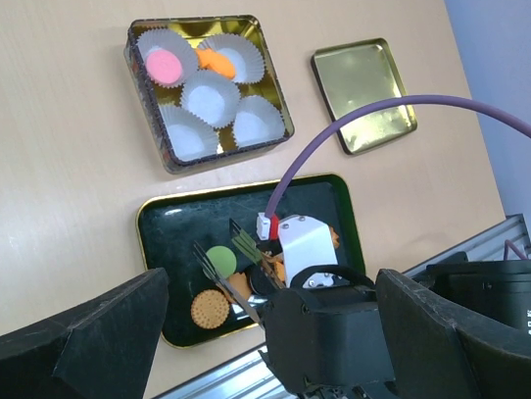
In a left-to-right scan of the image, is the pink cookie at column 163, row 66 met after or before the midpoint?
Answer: before
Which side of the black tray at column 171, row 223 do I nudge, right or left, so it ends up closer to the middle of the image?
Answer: left
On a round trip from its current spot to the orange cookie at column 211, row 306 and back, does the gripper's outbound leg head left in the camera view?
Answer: yes
